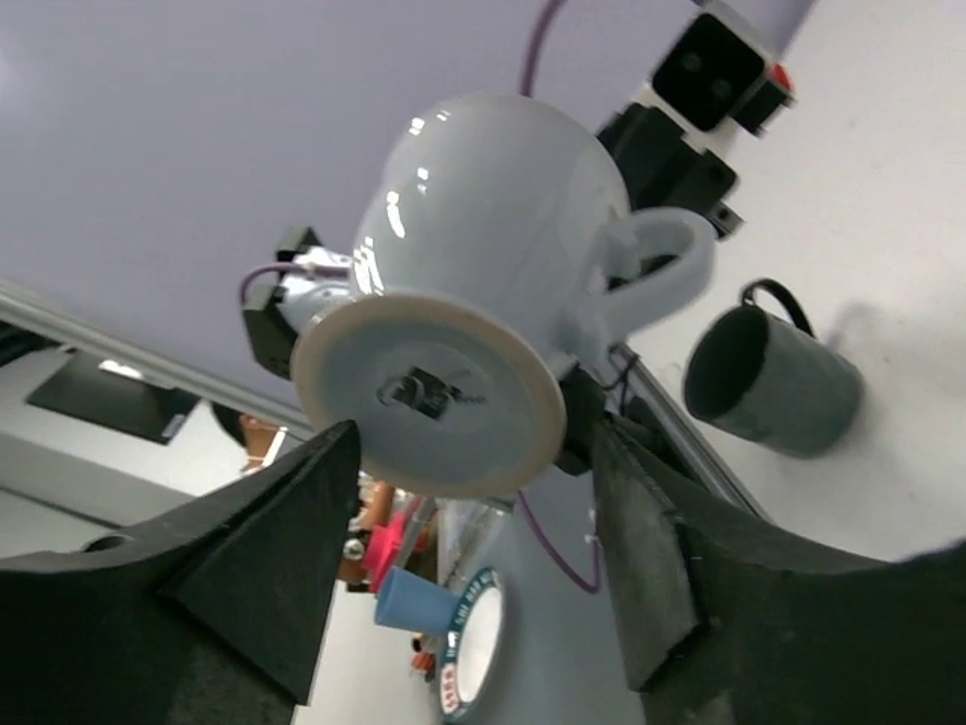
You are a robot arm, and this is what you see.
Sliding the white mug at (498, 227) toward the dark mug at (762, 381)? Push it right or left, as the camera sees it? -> right
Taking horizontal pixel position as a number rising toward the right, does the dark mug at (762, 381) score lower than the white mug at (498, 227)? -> no
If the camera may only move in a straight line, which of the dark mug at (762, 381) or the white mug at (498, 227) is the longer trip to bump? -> the dark mug
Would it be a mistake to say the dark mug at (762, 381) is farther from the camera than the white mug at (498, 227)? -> no
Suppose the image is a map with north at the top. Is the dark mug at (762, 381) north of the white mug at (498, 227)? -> no
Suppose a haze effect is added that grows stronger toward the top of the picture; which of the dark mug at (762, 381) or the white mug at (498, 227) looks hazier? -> the white mug
